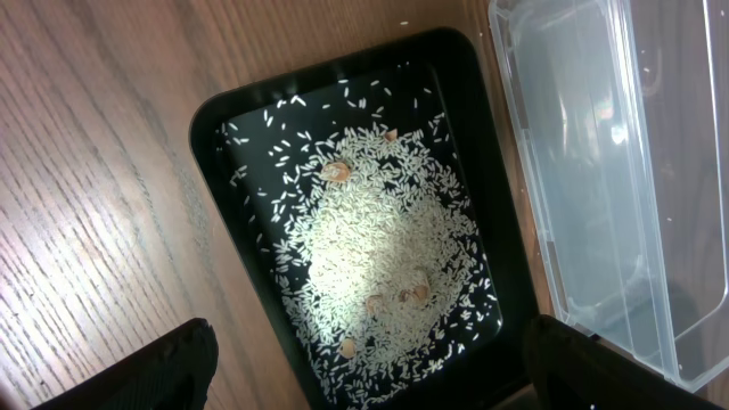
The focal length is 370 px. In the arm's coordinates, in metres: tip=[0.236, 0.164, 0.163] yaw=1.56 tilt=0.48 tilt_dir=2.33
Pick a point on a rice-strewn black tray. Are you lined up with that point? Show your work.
Rice-strewn black tray: pixel (424, 67)
Spot straight below the gripper: (278, 221)
Offset right in the image ≈ 0.108 m
Offset up in the image ≈ 0.113 m
Image right, in the arm's axes = (cos(yaw), sin(yaw)) = (cos(1.56), sin(1.56)) = (0.011, 1.000)
Image up, in the arm's axes = (-sin(yaw), cos(yaw)) = (-1.000, 0.011)
Move = offset right * image right + offset up * image up = 0.108 * (0.011, 1.000) + 0.113 * (-1.000, 0.011) = (-0.112, 0.109) m
New position = tip + move = (0.236, 0.164) + (-0.112, 0.109) = (0.124, 0.273) m
Length of the move = sqrt((-0.112)^2 + 0.109^2) = 0.156 m
Lined up (within 0.02 m)? 0.156 >= 0.02, so no
